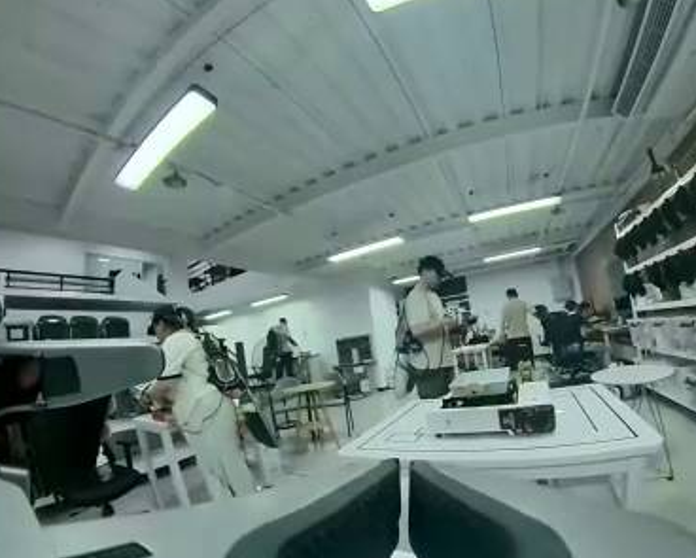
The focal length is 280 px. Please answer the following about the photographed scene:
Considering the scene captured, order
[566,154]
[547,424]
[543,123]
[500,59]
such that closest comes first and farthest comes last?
[547,424], [500,59], [543,123], [566,154]

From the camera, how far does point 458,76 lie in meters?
1.960

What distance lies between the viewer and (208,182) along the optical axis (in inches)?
122.44

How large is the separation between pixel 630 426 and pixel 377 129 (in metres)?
2.845

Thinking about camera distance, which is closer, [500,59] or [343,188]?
[500,59]

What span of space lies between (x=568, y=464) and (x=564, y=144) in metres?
3.630

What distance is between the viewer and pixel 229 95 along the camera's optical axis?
2.046 metres

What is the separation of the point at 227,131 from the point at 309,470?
3.302 m

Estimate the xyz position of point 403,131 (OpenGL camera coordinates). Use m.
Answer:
(0.499, 1.454, -2.643)

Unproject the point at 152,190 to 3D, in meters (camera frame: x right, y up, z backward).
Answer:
(-2.214, 1.029, -3.003)

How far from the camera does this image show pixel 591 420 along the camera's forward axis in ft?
1.797

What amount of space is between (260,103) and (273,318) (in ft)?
14.605

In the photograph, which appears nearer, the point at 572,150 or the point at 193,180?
the point at 572,150

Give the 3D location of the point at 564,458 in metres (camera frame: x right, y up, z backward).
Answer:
(0.459, -0.385, -0.428)

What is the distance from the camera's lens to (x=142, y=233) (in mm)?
3745

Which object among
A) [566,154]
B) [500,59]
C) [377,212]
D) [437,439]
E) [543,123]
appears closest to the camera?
[437,439]

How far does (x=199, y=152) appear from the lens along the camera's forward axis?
2.623m

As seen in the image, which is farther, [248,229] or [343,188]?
[248,229]

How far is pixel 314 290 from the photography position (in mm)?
5720

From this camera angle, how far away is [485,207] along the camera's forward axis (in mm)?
4395

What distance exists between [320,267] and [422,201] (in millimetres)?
2429

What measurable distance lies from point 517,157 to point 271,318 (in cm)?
521.7

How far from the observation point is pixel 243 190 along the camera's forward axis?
3381 millimetres
